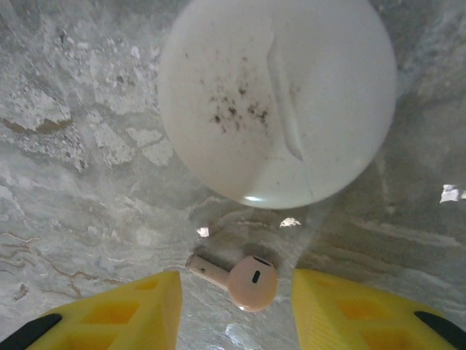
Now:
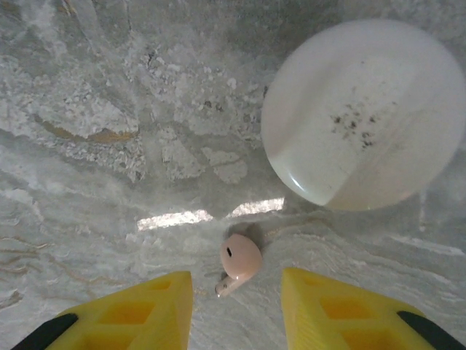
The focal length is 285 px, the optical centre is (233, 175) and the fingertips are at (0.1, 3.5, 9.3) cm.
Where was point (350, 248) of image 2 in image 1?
[305, 238]
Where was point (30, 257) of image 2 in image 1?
[24, 251]
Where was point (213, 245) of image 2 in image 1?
[163, 236]
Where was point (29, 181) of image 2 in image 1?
[6, 178]
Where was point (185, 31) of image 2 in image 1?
[82, 5]
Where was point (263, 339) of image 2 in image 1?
[239, 345]
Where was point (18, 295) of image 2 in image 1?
[24, 288]
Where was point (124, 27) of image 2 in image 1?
[35, 12]
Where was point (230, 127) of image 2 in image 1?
[145, 102]
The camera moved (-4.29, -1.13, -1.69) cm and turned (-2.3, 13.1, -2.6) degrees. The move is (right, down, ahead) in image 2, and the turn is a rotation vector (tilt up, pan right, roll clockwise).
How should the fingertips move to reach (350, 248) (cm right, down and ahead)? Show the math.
Same point in image 1: (305, 238)
Lens distortion: small
Corrected for the turn = (305, 238) rotated by (2.3, -13.1, 2.6) degrees = (236, 226)
Parallax in x = 236 - 350 = -114 px
Pixels from centre = 236 - 233 = 3 px
Depth = (focal length * move right - pixels from centre * move ahead) / parallax = (285 * (-4.29) - 3 * (-1.69)) / (-114) = (-1222.65 - (-5.07)) / (-114) = -1217.58 / (-114) = 10.7 cm
Right of the camera = (x - centre x) * depth / focal length = (350 - 233) * 10.7 / 285 = 4.4 cm
Down from the camera = (y - centre y) * depth / focal length = (248 - 175) * 10.7 / 285 = 2.7 cm
From the fingertips = (right, down, depth) - fingertips = (4.4, 2.7, 10.7) - (0.1, 3.5, 9.3) = (4.3, -0.8, 1.4) cm
If I closed now, would that point be between the fingertips? maybe
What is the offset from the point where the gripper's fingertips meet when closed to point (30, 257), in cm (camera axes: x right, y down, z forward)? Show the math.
Same point in image 1: (24, 251)
Lens distortion: small
Corrected for the turn = (24, 251) rotated by (2.3, -13.1, 2.6) degrees = (-100, 242)
Parallax in x = -100 - 30 = -130 px
Pixels from centre = -100 - 233 = -333 px
Depth = (focal length * move right - pixels from centre * move ahead) / parallax = (285 * (-4.29) - (-333) * (-1.69)) / (-130) = (-1222.65 - 562.77) / (-130) = -1785.42 / (-130) = 13.7 cm
Right of the camera: about -9.9 cm
Down from the camera: about 4.0 cm
From the fingertips = (right, down, depth) - fingertips = (-9.9, 4.0, 13.7) - (0.1, 3.5, 9.3) = (-10.0, 0.5, 4.4) cm
If I closed now, would that point be between the fingertips? no
